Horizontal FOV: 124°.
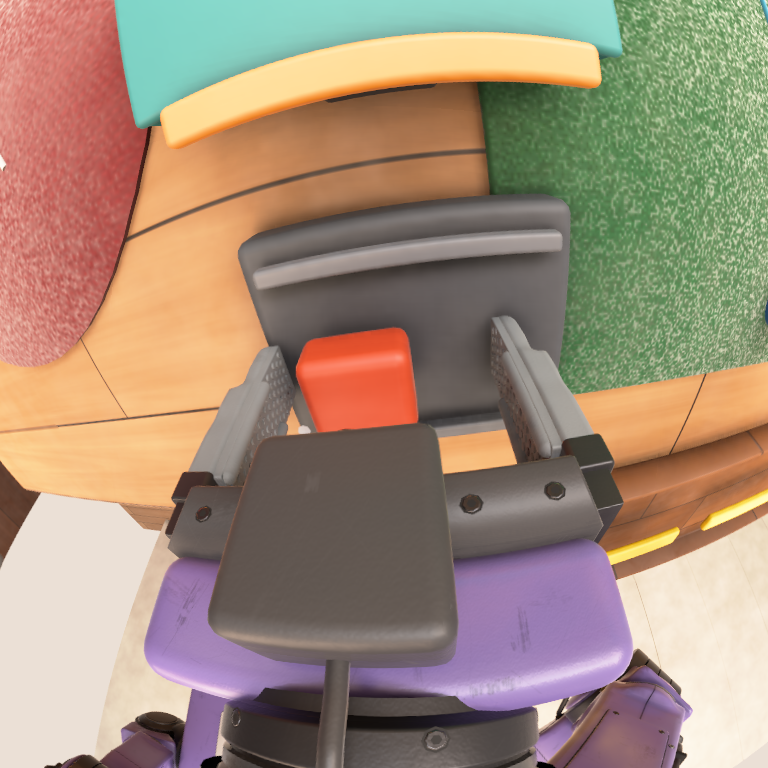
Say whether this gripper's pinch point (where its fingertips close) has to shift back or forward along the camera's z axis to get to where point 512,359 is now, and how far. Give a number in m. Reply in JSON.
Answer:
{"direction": "back", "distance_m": 0.039}

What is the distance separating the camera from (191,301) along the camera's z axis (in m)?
0.168

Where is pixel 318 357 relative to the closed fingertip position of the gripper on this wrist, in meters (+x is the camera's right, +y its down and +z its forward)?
(-0.024, 0.003, -0.034)

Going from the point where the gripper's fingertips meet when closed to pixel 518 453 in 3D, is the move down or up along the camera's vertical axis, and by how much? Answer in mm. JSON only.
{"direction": "down", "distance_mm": 36}

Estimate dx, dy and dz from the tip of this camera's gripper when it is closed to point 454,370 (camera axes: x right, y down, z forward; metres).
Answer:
(0.032, 0.006, 0.004)

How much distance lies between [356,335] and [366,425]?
0.114 ft

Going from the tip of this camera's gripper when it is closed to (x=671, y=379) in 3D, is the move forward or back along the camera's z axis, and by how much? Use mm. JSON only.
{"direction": "forward", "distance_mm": 31}

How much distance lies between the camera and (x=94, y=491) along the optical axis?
0.982ft

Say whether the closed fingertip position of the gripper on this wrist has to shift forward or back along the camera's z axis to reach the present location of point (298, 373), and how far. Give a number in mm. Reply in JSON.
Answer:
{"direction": "back", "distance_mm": 35}

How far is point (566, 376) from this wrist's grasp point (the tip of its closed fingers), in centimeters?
11.0

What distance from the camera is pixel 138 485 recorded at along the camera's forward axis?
279 mm

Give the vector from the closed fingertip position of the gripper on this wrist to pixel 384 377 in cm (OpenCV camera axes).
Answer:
(-0.1, 1.0, -3.6)

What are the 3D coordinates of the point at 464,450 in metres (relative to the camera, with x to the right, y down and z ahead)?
(0.054, 0.045, 0.232)

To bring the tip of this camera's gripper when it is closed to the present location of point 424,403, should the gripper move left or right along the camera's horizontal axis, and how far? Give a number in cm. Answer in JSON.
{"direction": "right", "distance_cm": 1.9}

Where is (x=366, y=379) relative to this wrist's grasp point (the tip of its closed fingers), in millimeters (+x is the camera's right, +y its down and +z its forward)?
(-7, 11, -35)

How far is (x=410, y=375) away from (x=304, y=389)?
0.127 feet

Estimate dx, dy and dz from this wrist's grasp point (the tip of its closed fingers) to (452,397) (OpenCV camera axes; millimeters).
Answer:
(32, 19, 14)

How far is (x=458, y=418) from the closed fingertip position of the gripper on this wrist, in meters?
0.049

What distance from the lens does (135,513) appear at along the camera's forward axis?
179.7cm
